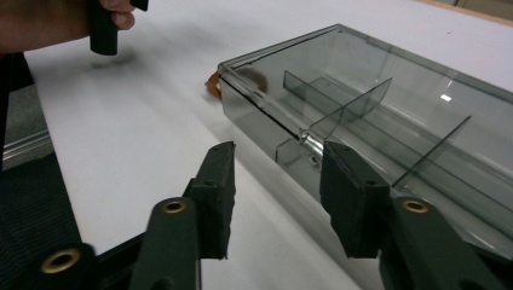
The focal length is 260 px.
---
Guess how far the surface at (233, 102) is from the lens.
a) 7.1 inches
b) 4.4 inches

a)

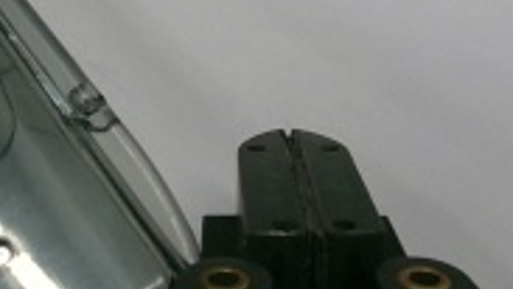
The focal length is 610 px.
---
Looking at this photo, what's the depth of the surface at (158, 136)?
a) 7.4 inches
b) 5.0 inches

b)

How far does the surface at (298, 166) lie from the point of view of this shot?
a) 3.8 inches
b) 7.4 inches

a)

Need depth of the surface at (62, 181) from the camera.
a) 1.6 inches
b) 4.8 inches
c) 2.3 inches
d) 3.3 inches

b)

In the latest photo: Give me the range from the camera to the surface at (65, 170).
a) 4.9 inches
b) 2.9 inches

a)

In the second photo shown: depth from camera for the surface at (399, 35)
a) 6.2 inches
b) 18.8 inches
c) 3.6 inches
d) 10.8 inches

a)

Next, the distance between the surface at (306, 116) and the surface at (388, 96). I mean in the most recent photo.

0.8 inches

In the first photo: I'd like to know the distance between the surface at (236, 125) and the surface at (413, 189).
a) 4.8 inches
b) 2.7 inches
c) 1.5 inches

a)

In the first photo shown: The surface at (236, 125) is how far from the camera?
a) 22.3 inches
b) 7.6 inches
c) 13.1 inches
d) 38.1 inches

b)

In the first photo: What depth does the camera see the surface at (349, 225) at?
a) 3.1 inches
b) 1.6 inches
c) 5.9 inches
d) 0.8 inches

a)

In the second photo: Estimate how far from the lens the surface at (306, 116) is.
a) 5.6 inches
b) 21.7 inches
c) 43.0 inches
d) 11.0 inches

a)

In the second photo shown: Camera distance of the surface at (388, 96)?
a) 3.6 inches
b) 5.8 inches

b)

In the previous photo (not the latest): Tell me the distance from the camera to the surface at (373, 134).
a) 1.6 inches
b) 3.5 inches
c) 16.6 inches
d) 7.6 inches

d)

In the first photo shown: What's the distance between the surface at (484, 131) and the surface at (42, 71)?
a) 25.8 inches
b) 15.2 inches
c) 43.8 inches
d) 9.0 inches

b)

